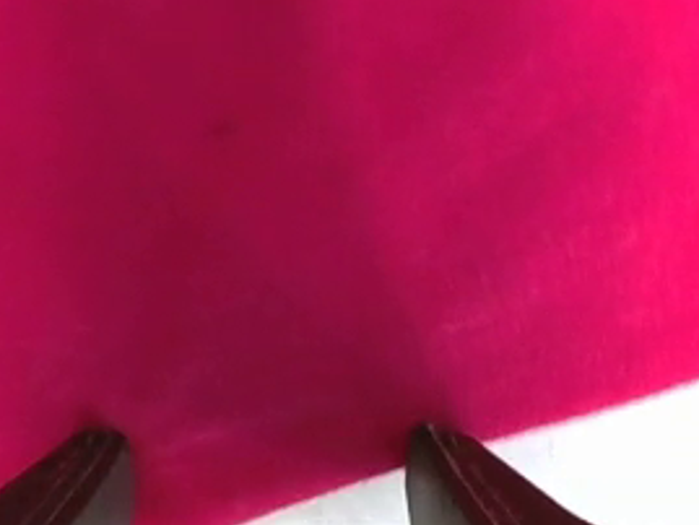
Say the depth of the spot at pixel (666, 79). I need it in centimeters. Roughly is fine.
About 12 centimeters.

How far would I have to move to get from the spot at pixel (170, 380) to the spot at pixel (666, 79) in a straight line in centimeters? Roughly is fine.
About 7 centimeters.

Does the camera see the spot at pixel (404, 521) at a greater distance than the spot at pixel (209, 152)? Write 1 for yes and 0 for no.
1

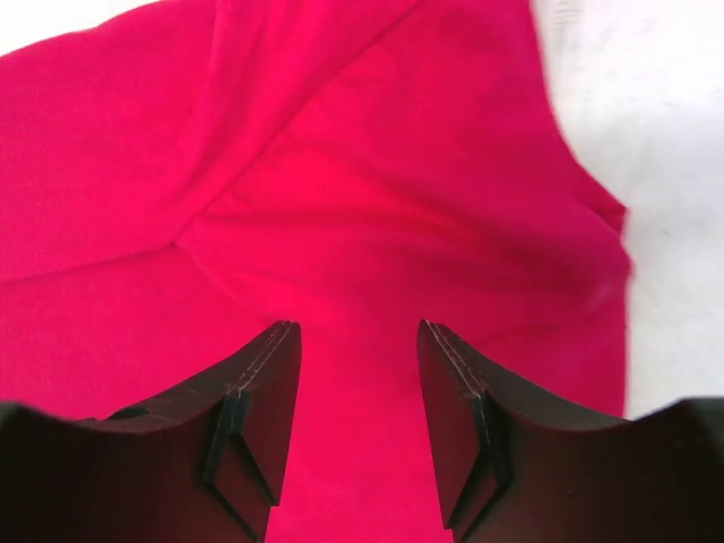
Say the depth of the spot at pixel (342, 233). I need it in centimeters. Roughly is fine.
About 22 centimeters.

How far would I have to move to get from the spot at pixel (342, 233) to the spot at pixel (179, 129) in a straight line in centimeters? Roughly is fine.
About 10 centimeters.

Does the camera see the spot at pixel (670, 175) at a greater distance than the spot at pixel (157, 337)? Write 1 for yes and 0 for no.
0

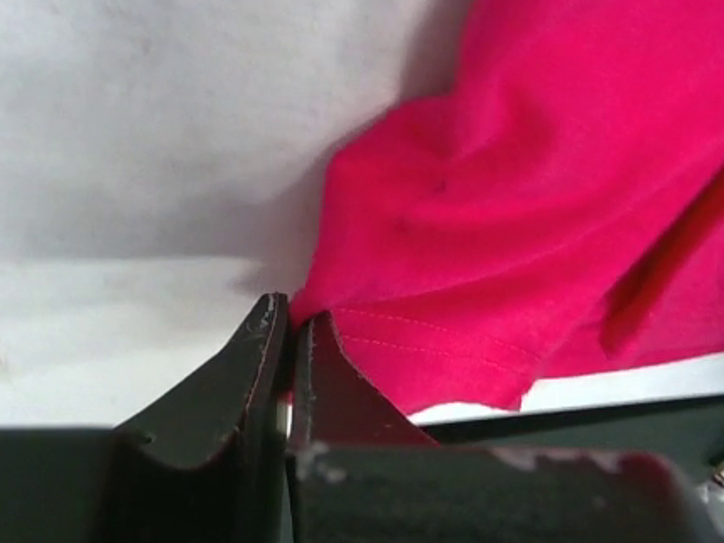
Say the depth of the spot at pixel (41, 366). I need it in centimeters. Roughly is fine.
About 16 centimeters.

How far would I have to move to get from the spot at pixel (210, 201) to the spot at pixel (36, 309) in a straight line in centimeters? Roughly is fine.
About 5 centimeters.

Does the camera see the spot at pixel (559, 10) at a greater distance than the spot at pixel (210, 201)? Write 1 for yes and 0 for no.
0

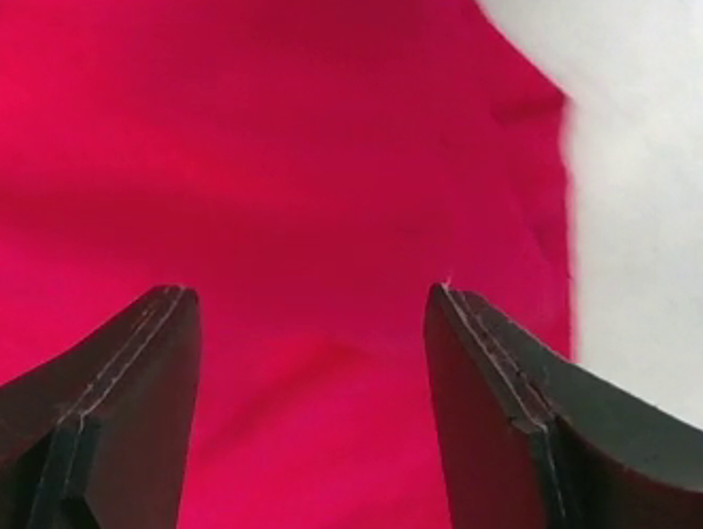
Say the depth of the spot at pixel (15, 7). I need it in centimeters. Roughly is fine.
About 20 centimeters.

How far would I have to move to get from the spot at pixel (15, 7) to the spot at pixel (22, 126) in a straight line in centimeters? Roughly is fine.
About 3 centimeters.

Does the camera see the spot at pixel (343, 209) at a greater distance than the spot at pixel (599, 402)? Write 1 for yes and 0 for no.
1

